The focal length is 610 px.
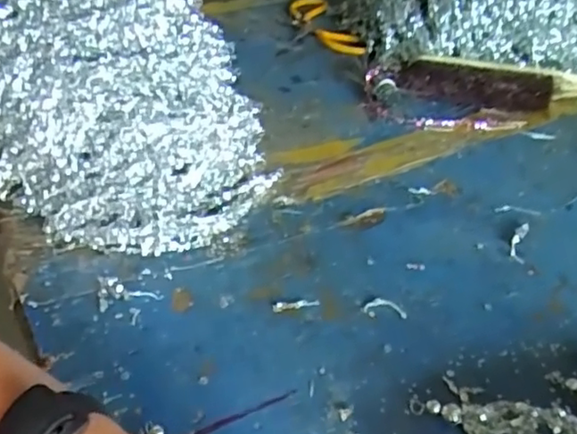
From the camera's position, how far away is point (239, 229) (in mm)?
519

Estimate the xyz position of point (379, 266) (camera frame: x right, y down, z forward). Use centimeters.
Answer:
(7.3, 4.0, 49.1)

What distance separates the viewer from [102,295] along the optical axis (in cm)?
44.0

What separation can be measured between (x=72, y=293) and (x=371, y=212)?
265 millimetres

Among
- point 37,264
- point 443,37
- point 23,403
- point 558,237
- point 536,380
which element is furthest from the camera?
point 443,37

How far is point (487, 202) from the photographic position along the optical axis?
56.8cm

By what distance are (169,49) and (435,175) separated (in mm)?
281

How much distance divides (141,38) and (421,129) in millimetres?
329

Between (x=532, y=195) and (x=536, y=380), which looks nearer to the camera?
(x=536, y=380)

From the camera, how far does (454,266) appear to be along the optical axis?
501 millimetres

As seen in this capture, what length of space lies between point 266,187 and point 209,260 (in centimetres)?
10.4

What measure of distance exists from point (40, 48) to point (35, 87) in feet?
0.097

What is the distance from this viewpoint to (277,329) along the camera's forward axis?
434 millimetres

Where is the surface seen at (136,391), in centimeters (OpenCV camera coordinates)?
(-9.7, 11.1, 38.4)

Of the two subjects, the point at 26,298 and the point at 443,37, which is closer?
the point at 26,298

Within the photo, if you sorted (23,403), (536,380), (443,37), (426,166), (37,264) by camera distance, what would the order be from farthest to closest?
1. (443,37)
2. (426,166)
3. (37,264)
4. (536,380)
5. (23,403)

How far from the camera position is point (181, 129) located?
0.493 m

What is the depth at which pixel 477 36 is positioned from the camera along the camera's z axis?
0.750 m

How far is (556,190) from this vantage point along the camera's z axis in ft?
1.930

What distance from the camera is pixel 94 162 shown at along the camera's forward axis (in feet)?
1.572

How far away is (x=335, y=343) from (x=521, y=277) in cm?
17.4

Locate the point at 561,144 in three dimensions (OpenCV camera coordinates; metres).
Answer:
(0.292, -0.078, 0.659)

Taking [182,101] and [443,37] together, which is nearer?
[182,101]
